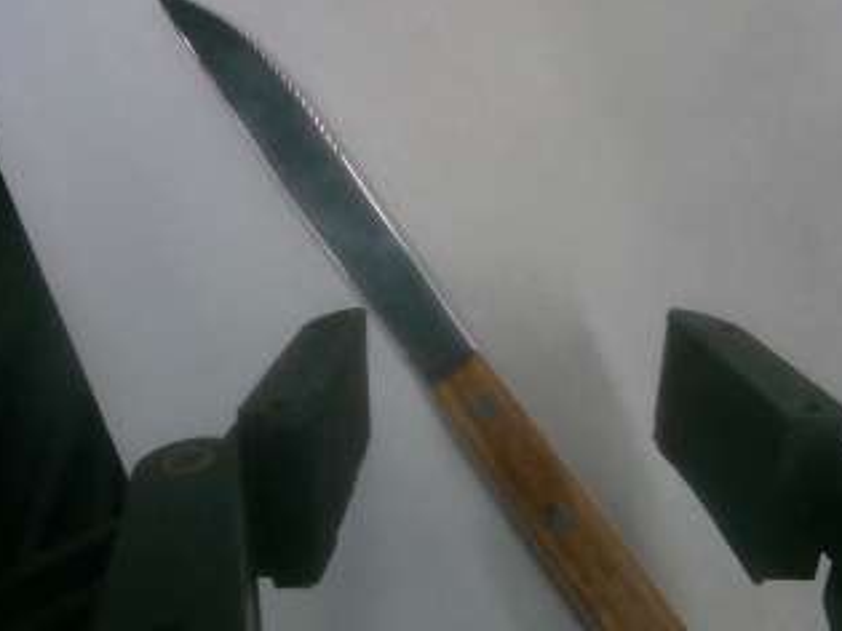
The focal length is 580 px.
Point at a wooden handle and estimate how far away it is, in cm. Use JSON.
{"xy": [610, 589], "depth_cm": 11.7}
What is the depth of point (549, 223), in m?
0.13
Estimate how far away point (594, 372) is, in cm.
13.0
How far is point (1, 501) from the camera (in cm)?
17.3
